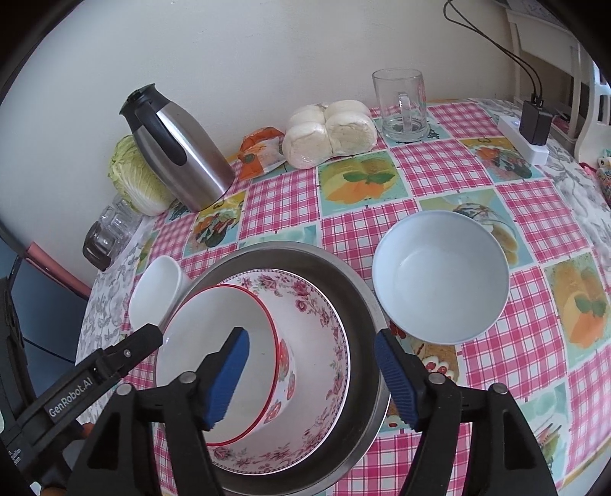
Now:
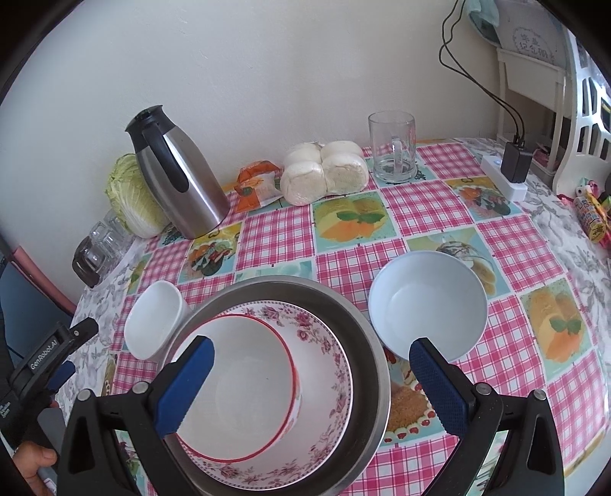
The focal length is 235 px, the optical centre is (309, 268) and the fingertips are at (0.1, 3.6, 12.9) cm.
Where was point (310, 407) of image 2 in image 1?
[306, 387]
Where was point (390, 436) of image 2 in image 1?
[396, 421]
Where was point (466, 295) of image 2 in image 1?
[486, 262]
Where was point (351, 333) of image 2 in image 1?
[354, 304]
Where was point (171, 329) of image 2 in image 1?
[170, 304]
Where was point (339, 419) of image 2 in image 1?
[335, 402]
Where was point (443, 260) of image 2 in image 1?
[459, 221]
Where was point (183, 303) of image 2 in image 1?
[182, 277]
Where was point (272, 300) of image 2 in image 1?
[271, 268]
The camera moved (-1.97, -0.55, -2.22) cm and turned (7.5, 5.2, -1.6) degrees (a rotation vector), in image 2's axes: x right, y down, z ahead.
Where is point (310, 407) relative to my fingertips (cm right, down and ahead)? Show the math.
In image 1: (306, 387)
Lens distortion: large, but it mostly cancels out here
Corrected for the turn = (306, 387) rotated by (-7.5, -5.2, 1.6) degrees = (279, 429)
Disparity in x = 279 - 310 = -31 px
Pixels from centre = 279 - 309 = -30 px
Depth = (focal length · move right - pixels from centre · move ahead) / disparity = (235 · (-1.97) - (-30) · (-2.22)) / (-31) = (-462.95 - 66.6) / (-31) = -529.55 / (-31) = 17.1 cm
Right of the camera ≈ 0.0 cm
Down from the camera ≈ 11.6 cm
Offset = (right, down, depth) - fingertips = (0.0, 11.6, 17.1) - (0.1, 3.6, 12.9) = (-0.1, 8.0, 4.2) cm
Is that point where the fingertips would close? no
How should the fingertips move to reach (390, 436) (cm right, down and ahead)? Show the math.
In image 1: (396, 421)
Lens distortion: too large to triangulate
Depth by eye ≈ 16.8 cm
Right of the camera ≈ 7.6 cm
Down from the camera ≈ 15.7 cm
Offset = (right, down, depth) - fingertips = (7.6, 15.7, 16.8) - (0.1, 3.6, 12.9) = (7.5, 12.1, 3.9) cm
Is that point where the fingertips would close? no
